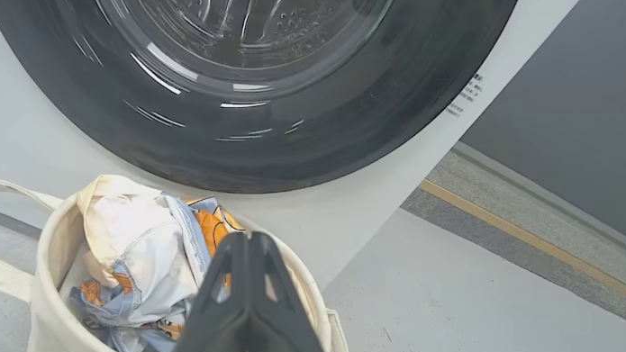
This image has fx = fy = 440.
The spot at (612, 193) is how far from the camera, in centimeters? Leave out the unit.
165.2

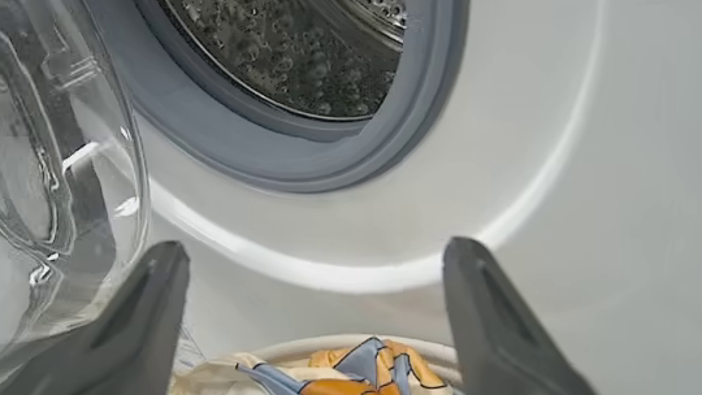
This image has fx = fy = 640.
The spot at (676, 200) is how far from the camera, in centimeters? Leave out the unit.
30.2

